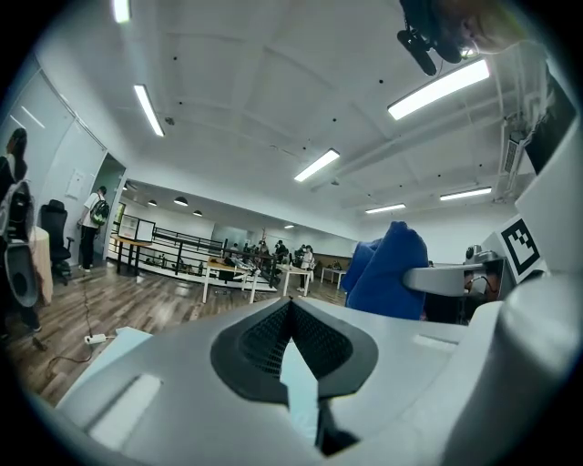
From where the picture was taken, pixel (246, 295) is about 299 centimeters away.
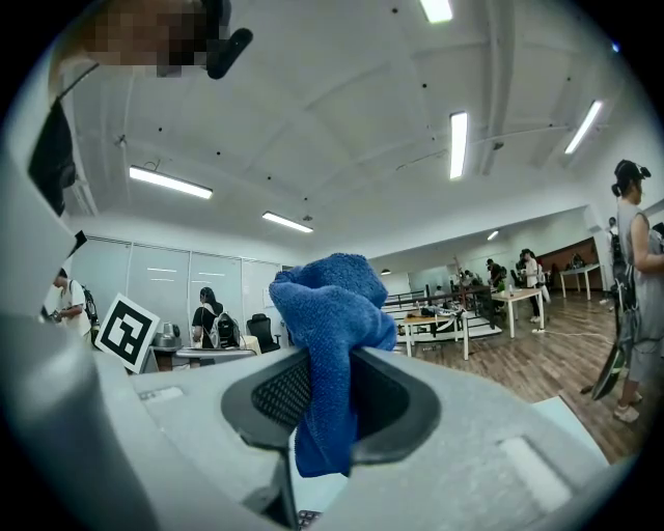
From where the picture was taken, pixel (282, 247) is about 423 centimeters away.
